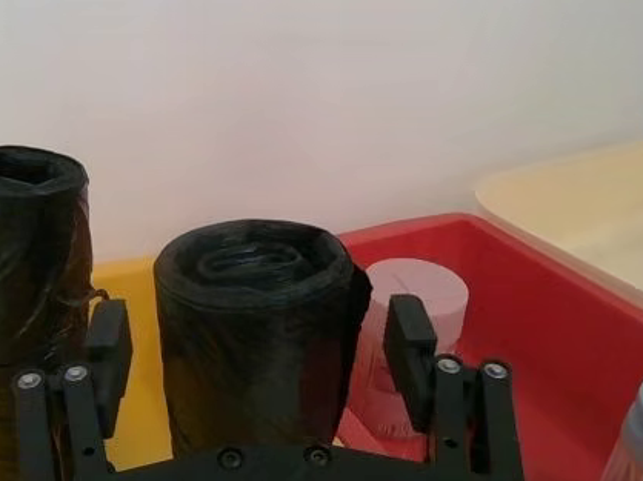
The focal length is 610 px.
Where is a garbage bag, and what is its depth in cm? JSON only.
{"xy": [260, 298], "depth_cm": 13.9}
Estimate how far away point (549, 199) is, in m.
0.493
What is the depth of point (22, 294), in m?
0.212
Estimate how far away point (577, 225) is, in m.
0.524
